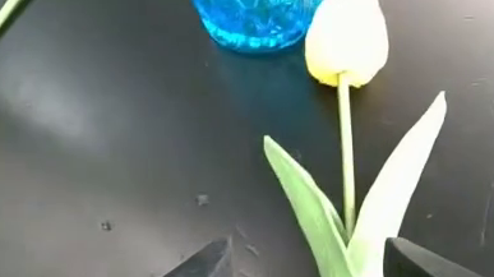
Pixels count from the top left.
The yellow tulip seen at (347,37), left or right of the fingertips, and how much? Right by 1.7 cm
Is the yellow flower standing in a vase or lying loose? It is lying loose on the dark surface.
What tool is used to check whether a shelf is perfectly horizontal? A spirit level
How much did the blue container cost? The photo can't tell us what it cost.
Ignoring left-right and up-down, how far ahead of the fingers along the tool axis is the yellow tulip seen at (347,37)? Roughly 8.0 cm
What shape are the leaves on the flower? Long and pointed
